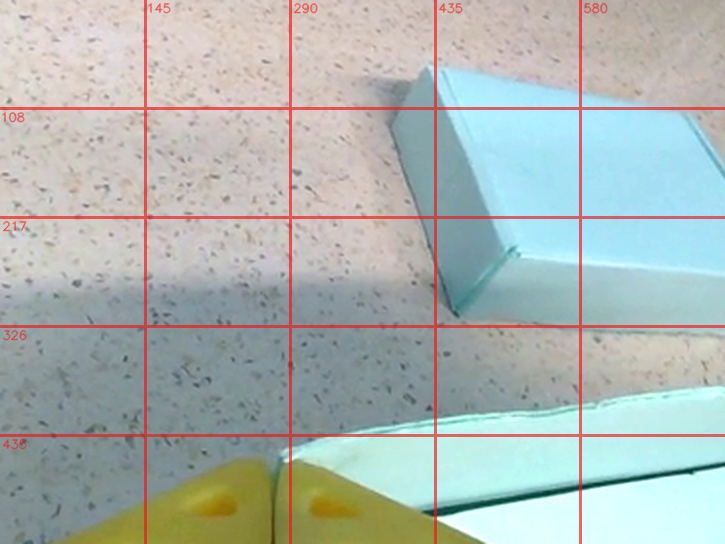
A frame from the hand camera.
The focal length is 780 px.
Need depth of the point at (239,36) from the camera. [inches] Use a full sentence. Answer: The point at (239,36) has a depth from the camera of 14.3 inches.
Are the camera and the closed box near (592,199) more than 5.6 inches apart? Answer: Yep
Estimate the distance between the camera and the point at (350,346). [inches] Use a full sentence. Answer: The camera depth at the point at (350,346) is 11.1 inches.
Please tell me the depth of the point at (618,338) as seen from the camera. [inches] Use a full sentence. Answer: The depth of the point at (618,338) is 13.7 inches.
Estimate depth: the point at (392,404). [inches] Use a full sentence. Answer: The distance between the camera and the point at (392,404) comes out to 10.8 inches.
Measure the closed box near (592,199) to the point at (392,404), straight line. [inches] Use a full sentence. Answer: The segment joining the closed box near (592,199) and the point at (392,404) has a length of 4.8 inches.
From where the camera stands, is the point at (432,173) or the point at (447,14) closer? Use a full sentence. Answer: Weighing the point at (432,173) against the point at (447,14) for camera distance, the nearer is the point at (432,173).
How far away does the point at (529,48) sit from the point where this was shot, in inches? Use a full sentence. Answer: Measured from the camera, the point at (529,48) is 18.5 inches away.
